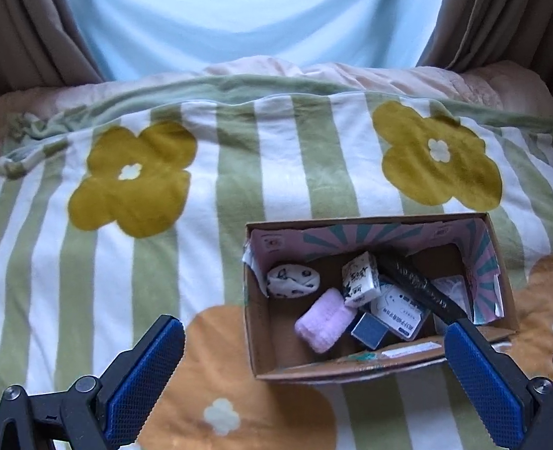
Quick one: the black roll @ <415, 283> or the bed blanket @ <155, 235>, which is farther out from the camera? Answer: the bed blanket
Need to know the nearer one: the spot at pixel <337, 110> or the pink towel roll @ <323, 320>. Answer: the pink towel roll @ <323, 320>
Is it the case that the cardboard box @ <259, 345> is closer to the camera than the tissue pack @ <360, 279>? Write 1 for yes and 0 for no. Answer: 1
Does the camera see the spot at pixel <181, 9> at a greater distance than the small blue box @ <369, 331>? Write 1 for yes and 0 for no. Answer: 1
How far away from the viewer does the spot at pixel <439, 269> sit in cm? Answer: 40.9 cm
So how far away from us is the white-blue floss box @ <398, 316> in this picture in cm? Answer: 36.6 cm
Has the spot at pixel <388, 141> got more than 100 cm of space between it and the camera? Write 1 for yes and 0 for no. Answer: 0
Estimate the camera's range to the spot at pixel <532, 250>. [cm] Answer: 39.3 cm
